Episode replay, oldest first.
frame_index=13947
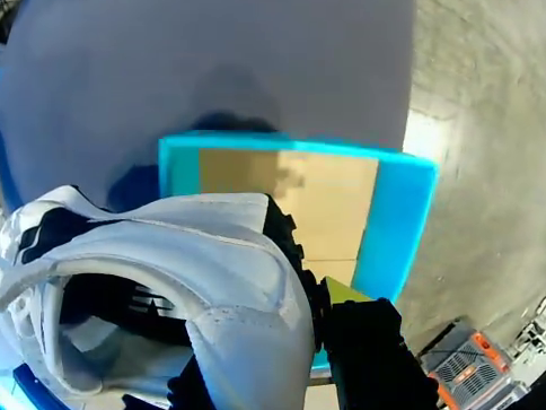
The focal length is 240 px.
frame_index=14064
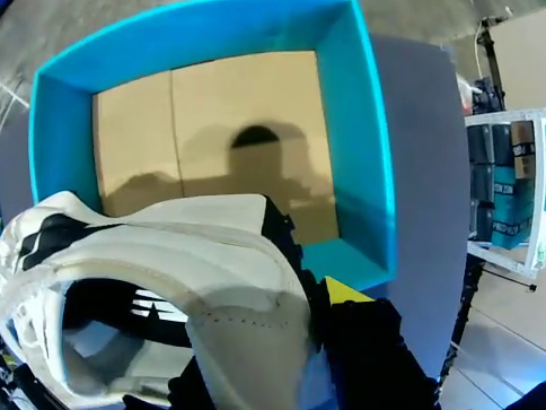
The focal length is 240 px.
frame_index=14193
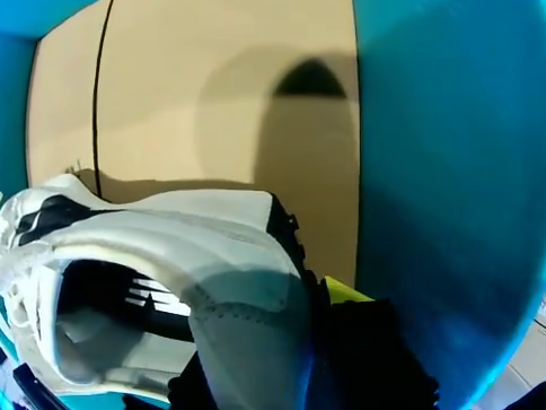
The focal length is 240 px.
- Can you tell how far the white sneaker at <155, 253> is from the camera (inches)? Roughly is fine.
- 3 inches
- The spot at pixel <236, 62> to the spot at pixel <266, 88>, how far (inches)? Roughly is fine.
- 1 inch
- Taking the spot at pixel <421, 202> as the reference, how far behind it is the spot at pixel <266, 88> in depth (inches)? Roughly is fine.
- 2 inches
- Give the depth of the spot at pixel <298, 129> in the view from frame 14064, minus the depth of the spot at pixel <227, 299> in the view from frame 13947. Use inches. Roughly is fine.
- 9 inches
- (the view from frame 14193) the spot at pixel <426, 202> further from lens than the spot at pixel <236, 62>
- no
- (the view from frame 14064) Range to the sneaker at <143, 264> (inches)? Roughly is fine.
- 3 inches
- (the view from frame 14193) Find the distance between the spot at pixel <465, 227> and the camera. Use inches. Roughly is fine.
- 2 inches
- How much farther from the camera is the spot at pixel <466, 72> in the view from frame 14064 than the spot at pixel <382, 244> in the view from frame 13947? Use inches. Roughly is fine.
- 31 inches
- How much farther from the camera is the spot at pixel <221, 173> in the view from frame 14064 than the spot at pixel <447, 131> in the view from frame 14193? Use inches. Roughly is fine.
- 10 inches
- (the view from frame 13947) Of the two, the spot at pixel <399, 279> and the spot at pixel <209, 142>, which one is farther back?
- the spot at pixel <399, 279>
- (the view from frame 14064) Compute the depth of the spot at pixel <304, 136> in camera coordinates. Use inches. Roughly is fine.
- 12 inches
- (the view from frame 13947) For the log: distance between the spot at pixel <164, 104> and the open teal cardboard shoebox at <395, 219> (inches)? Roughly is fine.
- 15 inches
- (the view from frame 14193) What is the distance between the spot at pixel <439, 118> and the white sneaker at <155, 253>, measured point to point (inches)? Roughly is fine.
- 5 inches
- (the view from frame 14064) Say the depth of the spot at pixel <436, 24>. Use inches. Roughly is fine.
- 41 inches
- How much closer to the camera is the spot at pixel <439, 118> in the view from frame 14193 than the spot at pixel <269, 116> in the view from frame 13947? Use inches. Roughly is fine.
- 10 inches
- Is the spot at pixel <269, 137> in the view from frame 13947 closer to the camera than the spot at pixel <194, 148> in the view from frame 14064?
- yes
